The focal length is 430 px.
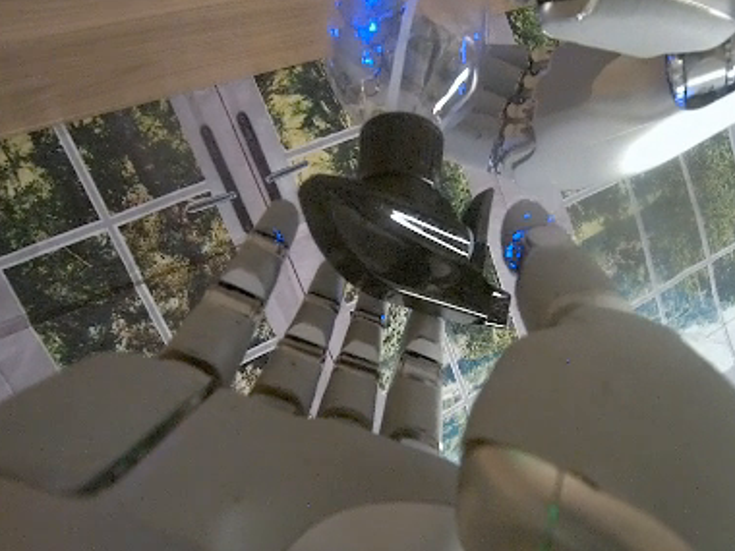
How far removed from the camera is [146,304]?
543 mm

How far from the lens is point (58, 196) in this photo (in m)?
0.52

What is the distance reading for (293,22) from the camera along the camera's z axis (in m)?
0.47

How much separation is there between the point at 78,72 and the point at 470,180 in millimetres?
455

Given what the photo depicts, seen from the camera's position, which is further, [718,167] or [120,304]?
[718,167]

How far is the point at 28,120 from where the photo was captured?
48.6cm

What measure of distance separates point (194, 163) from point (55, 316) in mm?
222

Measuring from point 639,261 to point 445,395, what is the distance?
1.310 ft

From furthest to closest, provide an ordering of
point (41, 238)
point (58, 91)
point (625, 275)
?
point (625, 275), point (41, 238), point (58, 91)

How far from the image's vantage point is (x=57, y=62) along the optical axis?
40.7 centimetres

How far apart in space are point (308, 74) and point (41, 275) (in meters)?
0.38

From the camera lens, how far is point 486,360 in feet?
2.10

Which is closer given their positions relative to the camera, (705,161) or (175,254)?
(175,254)

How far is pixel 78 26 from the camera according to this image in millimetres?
370

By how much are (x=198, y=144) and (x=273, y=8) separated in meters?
0.18

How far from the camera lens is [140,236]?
54.1 cm

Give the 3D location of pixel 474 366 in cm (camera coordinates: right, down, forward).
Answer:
(16.6, 12.9, 63.7)

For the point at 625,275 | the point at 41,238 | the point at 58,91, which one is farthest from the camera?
the point at 625,275

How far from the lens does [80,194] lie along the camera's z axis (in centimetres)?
52.8

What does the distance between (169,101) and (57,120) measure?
110mm

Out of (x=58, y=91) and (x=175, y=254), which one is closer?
(x=58, y=91)

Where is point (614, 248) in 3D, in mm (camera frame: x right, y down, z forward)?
(411, -41, 686)

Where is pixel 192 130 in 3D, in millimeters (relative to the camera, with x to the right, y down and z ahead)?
(-202, -155, 552)
